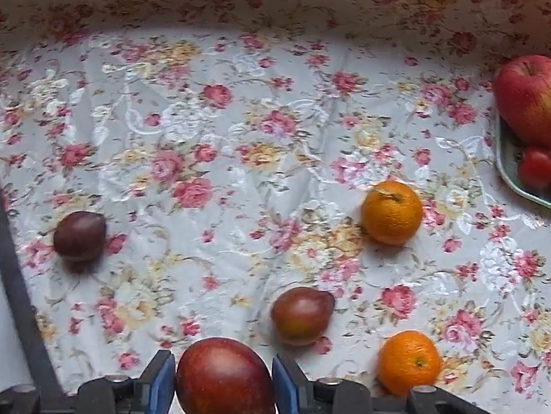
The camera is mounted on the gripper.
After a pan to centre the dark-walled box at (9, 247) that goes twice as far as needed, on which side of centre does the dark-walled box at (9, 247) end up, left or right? right
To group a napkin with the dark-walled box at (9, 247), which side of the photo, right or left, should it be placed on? left
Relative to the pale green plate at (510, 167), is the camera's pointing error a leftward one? yes
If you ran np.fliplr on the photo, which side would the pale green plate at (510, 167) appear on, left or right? left
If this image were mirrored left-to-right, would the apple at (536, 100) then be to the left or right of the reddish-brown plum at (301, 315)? left
